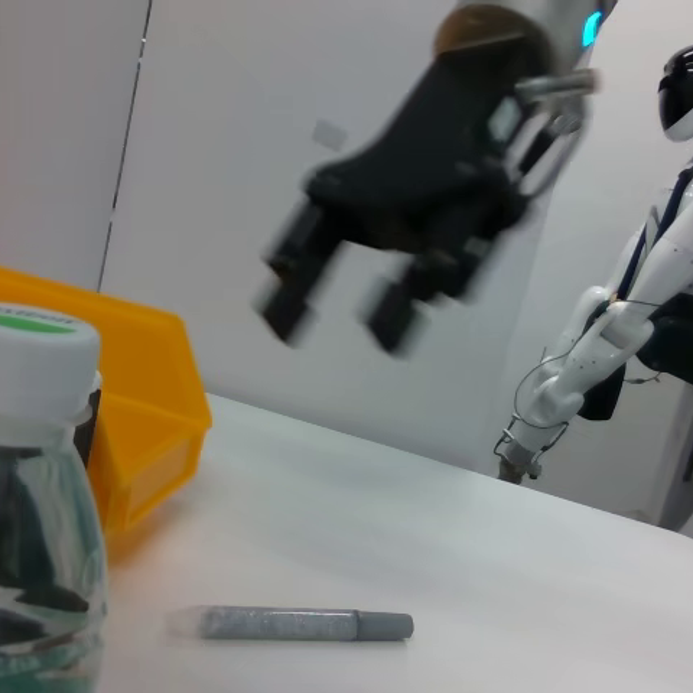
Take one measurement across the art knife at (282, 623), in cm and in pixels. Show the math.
Actual size ≈ 12.7 cm
Opposite edges: (168, 622), (413, 626)
Size in the image = √((413 − 168)² + (626 − 622)²) = 245 px
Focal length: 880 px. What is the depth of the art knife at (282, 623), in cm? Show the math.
Distance from the camera = focal length × actual size / size in the image = 880 × 12.7 / 245 = 45.6 cm
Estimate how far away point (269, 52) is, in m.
0.80
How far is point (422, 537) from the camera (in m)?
0.59
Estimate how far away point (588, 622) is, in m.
0.52
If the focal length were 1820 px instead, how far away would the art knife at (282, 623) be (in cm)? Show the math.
Distance from the camera = focal length × actual size / size in the image = 1820 × 12.7 / 245 = 94.3 cm
